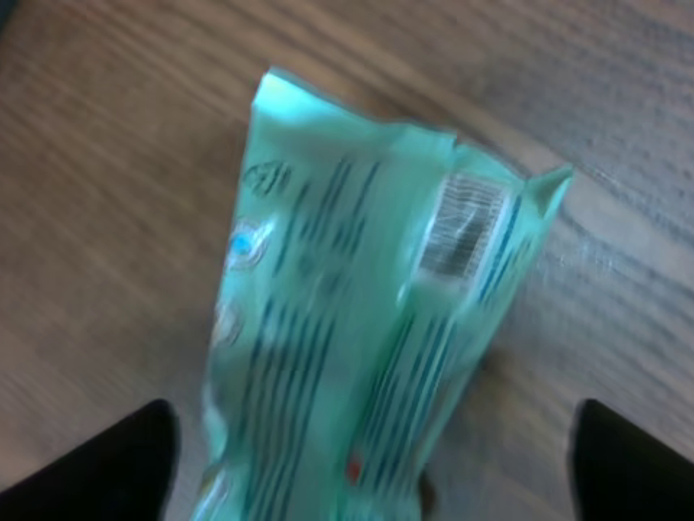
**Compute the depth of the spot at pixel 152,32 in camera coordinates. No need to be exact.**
The spot at pixel 152,32 sits 139 mm from the camera.

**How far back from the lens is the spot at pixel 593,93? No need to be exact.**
The depth at the spot at pixel 593,93 is 118 mm.

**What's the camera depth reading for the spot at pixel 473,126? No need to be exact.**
In this image, the depth of the spot at pixel 473,126 is roughly 124 mm.

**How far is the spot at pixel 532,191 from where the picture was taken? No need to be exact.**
The depth at the spot at pixel 532,191 is 119 mm.

